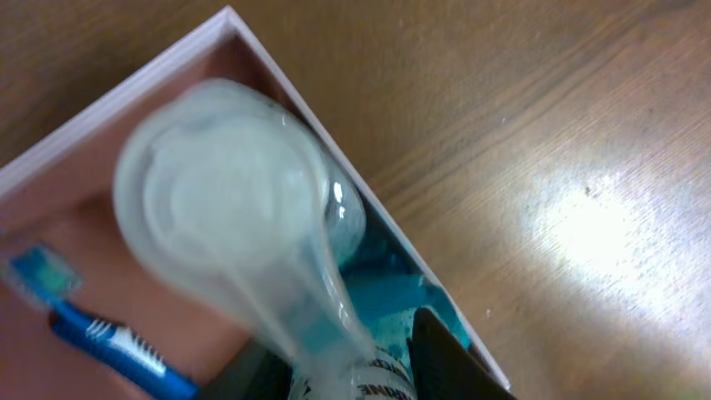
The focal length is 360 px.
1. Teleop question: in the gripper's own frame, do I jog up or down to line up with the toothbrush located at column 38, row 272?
Go down.
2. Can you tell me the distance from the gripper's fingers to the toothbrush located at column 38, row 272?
I estimate 21.1 centimeters.
